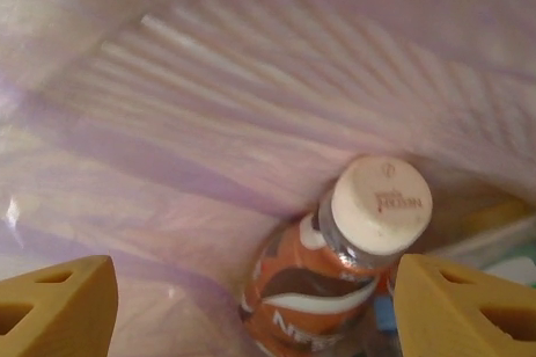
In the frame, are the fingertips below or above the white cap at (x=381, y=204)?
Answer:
Below
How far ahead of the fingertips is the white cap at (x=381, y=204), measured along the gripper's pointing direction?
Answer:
Approximately 5.6 centimeters
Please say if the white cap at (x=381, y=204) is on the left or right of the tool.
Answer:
Right
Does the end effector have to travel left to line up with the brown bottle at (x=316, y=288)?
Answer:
No
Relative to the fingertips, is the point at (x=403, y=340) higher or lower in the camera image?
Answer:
Lower
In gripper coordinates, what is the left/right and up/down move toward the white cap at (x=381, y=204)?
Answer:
Right: 4.2 centimeters and down: 2.5 centimeters
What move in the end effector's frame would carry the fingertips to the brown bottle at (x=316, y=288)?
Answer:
Right: 2.5 centimeters, down: 7.7 centimeters and forward: 6.7 centimeters
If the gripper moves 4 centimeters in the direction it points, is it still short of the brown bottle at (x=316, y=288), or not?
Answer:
Yes
